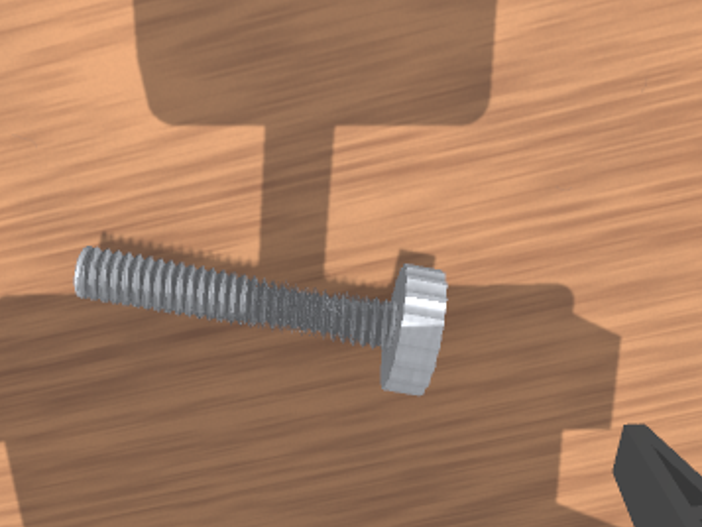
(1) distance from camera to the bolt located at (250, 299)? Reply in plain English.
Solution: Depth: 15.4 cm.
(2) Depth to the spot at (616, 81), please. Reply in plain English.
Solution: Close to 16.2 cm.
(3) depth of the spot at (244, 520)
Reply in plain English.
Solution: It's 18.8 cm away.
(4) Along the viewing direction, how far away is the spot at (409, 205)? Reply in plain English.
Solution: Around 16.8 cm.
